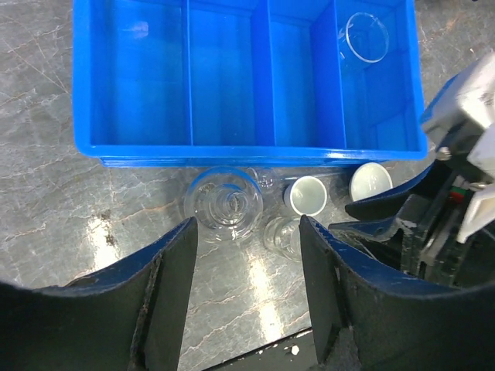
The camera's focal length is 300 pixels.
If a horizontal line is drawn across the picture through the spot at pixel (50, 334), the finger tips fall above it.
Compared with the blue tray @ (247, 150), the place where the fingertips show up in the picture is lower.
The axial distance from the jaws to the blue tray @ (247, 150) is 4.5 inches.
